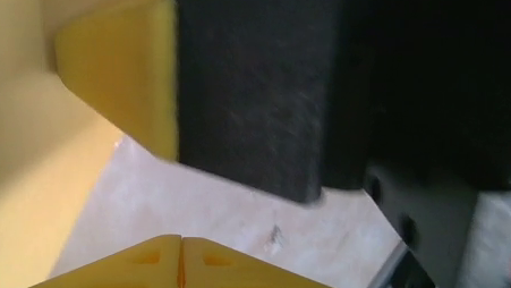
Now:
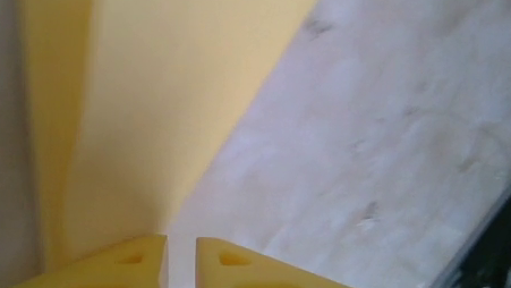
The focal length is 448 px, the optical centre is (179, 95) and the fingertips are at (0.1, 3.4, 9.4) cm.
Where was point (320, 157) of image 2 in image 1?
[207, 192]
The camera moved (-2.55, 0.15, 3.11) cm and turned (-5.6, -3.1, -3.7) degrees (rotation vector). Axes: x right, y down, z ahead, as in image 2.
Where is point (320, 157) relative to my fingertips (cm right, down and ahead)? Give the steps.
In image 1: (207, 192)
Lens distortion: small
Without the rotation = (207, 192) rotated by (5.6, 3.1, 3.7) degrees = (226, 150)
Parallax in x = 226 - 320 = -94 px
Pixels from centre = 226 - 179 = 47 px
Depth = (focal length × move right - pixels from centre × move ahead) / parallax = (448 × (-2.55) - 47 × 3.11) / (-94) = (-1142.4 - 146.17) / (-94) = -1288.57 / (-94) = 13.7 cm
Right of the camera = (x - centre x) × depth / focal length = (320 - 179) × 13.7 / 448 = 4.3 cm
Down from the camera = (y - centre y) × depth / focal length = (157 - 95) × 13.7 / 448 = 1.9 cm
Offset = (right, down, depth) - fingertips = (4.3, 1.9, 13.7) - (0.1, 3.4, 9.4) = (4.2, -1.5, 4.3) cm
If I closed now, would that point be between the fingertips? no
